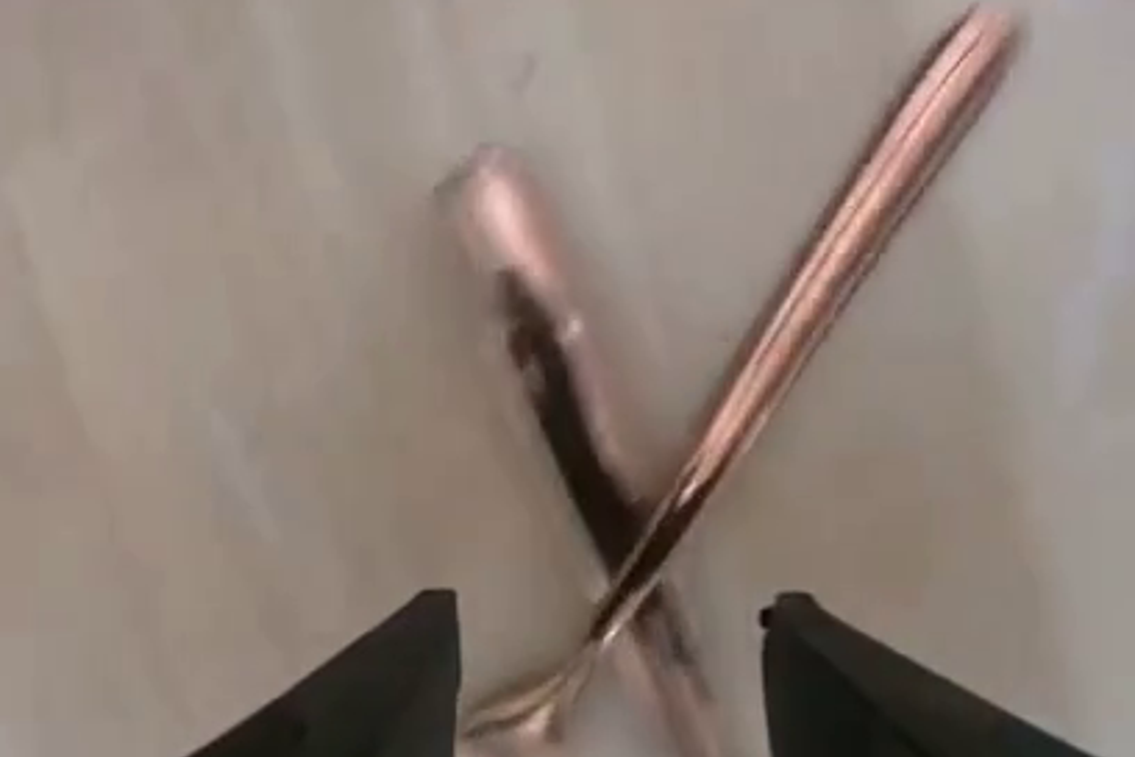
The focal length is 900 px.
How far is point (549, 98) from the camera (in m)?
0.135
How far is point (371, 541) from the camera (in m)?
0.145
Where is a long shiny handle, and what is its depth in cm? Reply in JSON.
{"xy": [933, 115], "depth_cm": 13.1}
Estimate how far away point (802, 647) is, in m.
0.090
